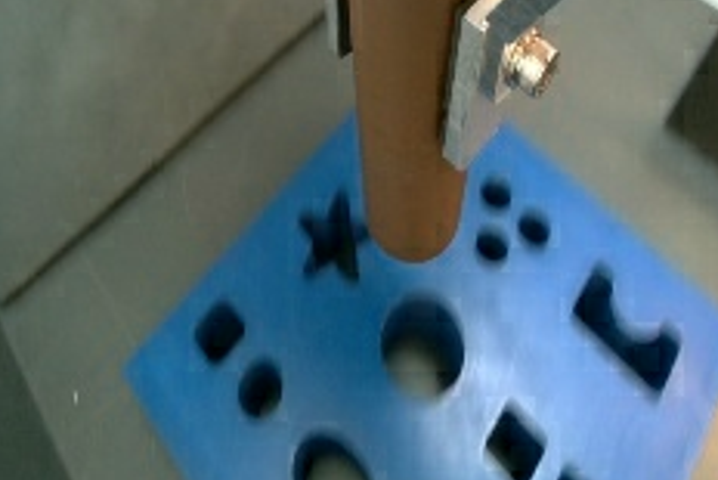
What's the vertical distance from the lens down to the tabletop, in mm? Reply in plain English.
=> It's 291 millimetres up.
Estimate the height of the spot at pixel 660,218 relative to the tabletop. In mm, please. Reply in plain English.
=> It's 0 millimetres up.
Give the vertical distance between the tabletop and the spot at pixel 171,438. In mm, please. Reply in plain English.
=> Its height is 49 millimetres.
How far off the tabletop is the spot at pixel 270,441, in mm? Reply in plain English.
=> Its height is 49 millimetres.
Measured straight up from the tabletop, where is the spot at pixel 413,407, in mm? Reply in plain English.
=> It's 49 millimetres up.
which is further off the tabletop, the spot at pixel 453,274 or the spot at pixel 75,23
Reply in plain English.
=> It's the spot at pixel 75,23.
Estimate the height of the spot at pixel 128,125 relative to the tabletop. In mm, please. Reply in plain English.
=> It's 26 millimetres up.
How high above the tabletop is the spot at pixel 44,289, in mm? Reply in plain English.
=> Its height is 0 millimetres.
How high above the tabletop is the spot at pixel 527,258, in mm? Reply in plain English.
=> Its height is 49 millimetres.
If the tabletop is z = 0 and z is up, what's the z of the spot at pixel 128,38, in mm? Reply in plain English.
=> It's 53 millimetres up.
